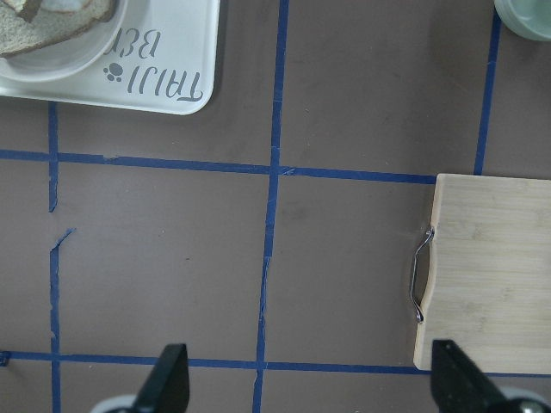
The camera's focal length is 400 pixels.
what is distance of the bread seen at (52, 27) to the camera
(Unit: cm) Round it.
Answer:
40 centimeters.
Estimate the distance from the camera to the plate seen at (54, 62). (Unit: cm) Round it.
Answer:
43 centimeters.
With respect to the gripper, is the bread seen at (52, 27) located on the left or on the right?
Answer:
Left.
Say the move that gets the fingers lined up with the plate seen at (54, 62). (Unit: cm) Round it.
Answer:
Left: 25 centimeters, up: 18 centimeters.
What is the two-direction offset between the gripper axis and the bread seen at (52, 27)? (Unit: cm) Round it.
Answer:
Left: 24 centimeters, up: 21 centimeters.
